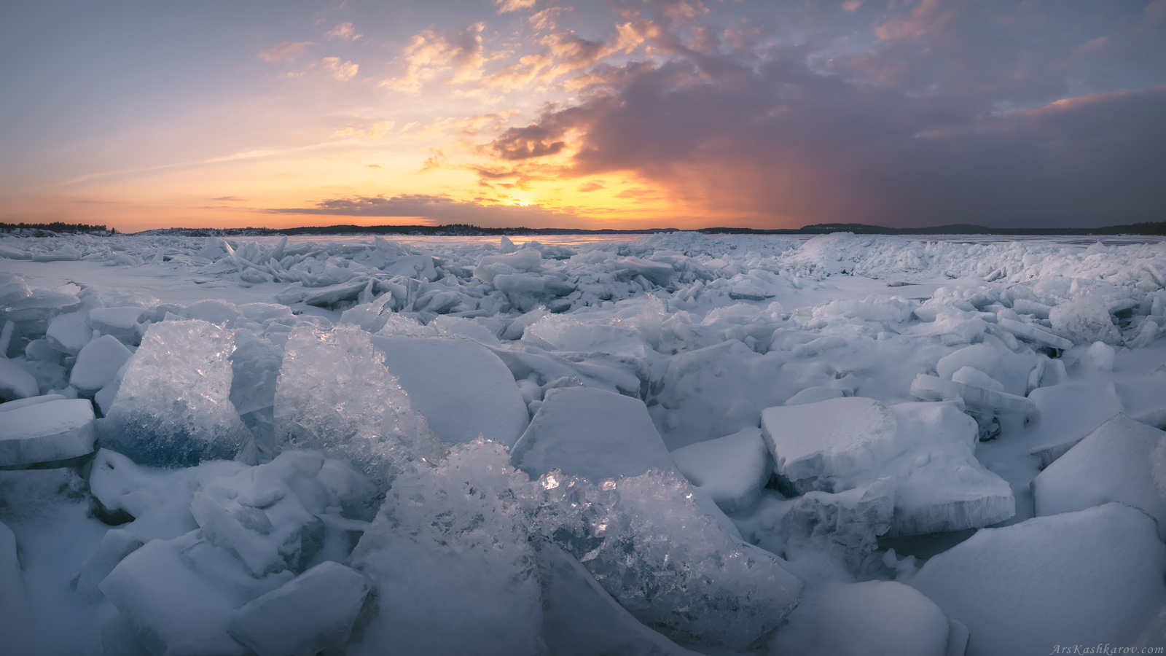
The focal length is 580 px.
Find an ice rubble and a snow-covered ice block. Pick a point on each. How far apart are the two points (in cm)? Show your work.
Ice rubble: pixel (892, 455), depth ≈ 181.7 cm
Snow-covered ice block: pixel (670, 558), depth ≈ 139.7 cm
Difference in the image plane ≈ 77.6 cm
Depth difference = 181.7 − 139.7 = 42.0 cm
Straight-line distance = √(difference in the image plane² + depth difference²) = √(77.6² + 42.0²) = 88.2 cm
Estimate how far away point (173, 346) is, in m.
1.72
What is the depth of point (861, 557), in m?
1.65
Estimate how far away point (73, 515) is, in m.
1.48
